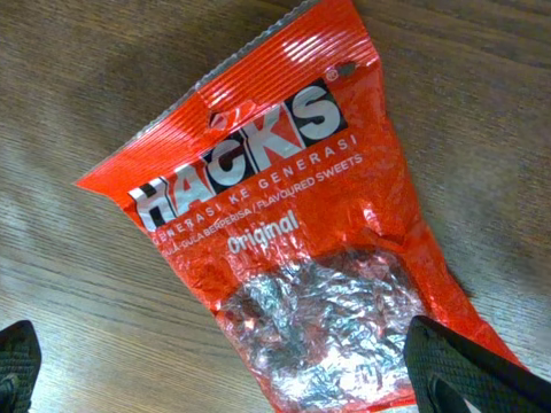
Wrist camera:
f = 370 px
* **end effector centering move for the red bag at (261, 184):** 0.5 in right / 0.8 in up
